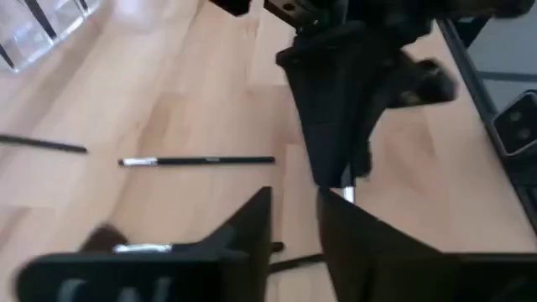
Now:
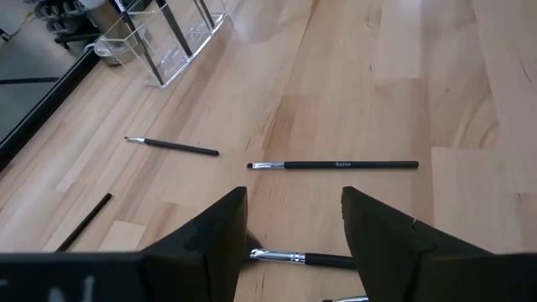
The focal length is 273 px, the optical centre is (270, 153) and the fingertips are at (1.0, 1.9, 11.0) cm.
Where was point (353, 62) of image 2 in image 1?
[230, 66]
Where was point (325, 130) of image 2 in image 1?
[198, 128]
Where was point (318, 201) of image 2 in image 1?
[188, 195]
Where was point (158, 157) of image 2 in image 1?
[6, 154]
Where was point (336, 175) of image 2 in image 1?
[205, 170]
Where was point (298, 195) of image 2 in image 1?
[169, 189]
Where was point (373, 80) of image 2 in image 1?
[246, 84]
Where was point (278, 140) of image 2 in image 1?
[153, 137]
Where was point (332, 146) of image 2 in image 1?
[204, 142]
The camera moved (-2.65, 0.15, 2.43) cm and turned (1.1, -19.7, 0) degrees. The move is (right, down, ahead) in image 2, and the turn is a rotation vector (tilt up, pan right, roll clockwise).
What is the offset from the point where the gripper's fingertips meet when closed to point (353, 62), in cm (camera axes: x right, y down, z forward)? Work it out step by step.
In image 1: (230, 66)
Lens distortion: small
With the camera's turn undone = (230, 66) rotated by (-1.1, 19.7, 0) degrees = (325, 71)
Shift in x = 325 - 353 = -28 px
Pixels from centre = 325 - 270 = 55 px
Depth = (focal length * move right - pixels from centre * move ahead) / shift = (273 * (-2.65) - 55 * 2.43) / (-28) = (-723.45 - 133.65) / (-28) = -857.1 / (-28) = 30.6 cm
Right of the camera = (x - centre x) * depth / focal length = (353 - 270) * 30.6 / 273 = 9.3 cm
Down from the camera = (y - centre y) * depth / focal length = (62 - 153) * 30.6 / 273 = -10.2 cm
Offset = (right, down, depth) - fingertips = (9.3, -10.2, 30.6) - (1.0, 1.9, 11.0) = (8.3, -12.1, 19.6) cm
Between the fingers? no
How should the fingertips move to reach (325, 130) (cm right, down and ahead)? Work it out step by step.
In image 1: (198, 128)
Lens distortion: small
With the camera's turn undone = (198, 128) rotated by (-1.1, 19.7, 0) degrees = (294, 134)
Shift in x = 294 - 325 = -31 px
Pixels from centre = 294 - 270 = 24 px
Depth = (focal length * move right - pixels from centre * move ahead) / shift = (273 * (-2.65) - 24 * 2.43) / (-31) = (-723.45 - 58.32) / (-31) = -781.77 / (-31) = 25.2 cm
Right of the camera = (x - centre x) * depth / focal length = (325 - 270) * 25.2 / 273 = 5.1 cm
Down from the camera = (y - centre y) * depth / focal length = (130 - 153) * 25.2 / 273 = -2.1 cm
Offset = (right, down, depth) - fingertips = (5.1, -2.1, 25.2) - (1.0, 1.9, 11.0) = (4.1, -4.0, 14.2) cm
Between the fingers? no
